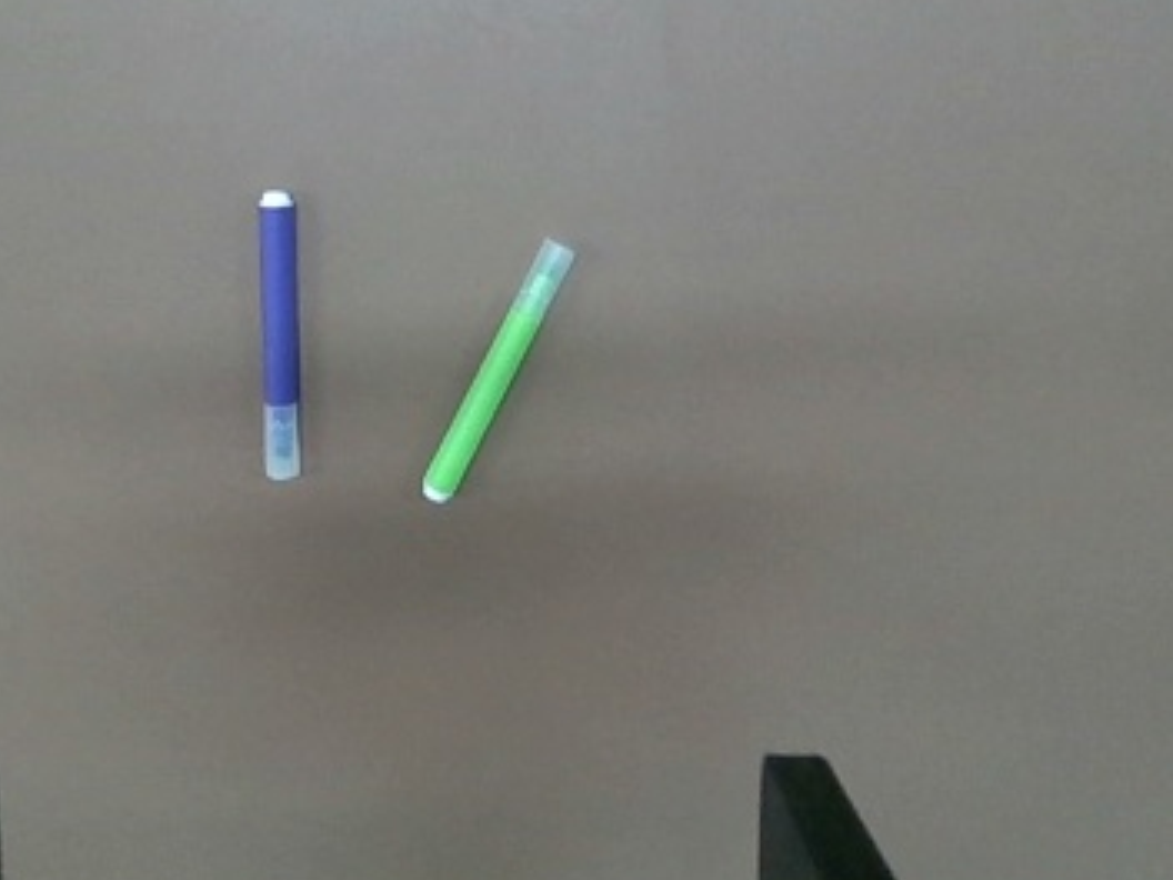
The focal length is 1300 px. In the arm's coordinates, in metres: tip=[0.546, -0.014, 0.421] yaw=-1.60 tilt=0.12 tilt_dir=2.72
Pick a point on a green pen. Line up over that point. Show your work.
Green pen: pixel (501, 365)
Going straight down, the gripper lands at: (485, 244)
Error right in the image ~ 0.007 m
Error up in the image ~ -0.054 m
Image right, in the arm's axes = (cos(yaw), sin(yaw)) = (cos(-1.60), sin(-1.60)) = (-0.029, -1.000)
Image up, in the arm's axes = (-sin(yaw), cos(yaw)) = (1.000, -0.029)
Move = error right * image right + error up * image up = 0.007 * (-0.029, -1.000) + (-0.054) * (1.000, -0.029) = (-0.054, -0.005) m
New position = tip + move = (0.546, -0.014) + (-0.054, -0.005) = (0.492, -0.019) m
Distance to move = sqrt((-0.054)**2 + (-0.005)**2) = 0.054 m
Already lined up (within 0.02 m)? 0.054 >= 0.02, so no
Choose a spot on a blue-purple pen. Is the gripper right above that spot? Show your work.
Blue-purple pen: pixel (278, 215)
Going straight down, the gripper lands at: (485, 244)
Error right in the image ~ -0.091 m
Error up in the image ~ 0.015 m
Image right, in the arm's axes = (cos(yaw), sin(yaw)) = (cos(-1.60), sin(-1.60)) = (-0.029, -1.000)
Image up, in the arm's axes = (-sin(yaw), cos(yaw)) = (1.000, -0.029)
Move = error right * image right + error up * image up = -0.091 * (-0.029, -1.000) + 0.015 * (1.000, -0.029) = (0.018, 0.091) m
New position = tip + move = (0.546, -0.014) + (0.018, 0.091) = (0.564, 0.077) m
Distance to move = sqrt(0.018**2 + 0.091**2) = 0.093 m
Lined up (within 0.02 m)? 0.093 >= 0.02, so no
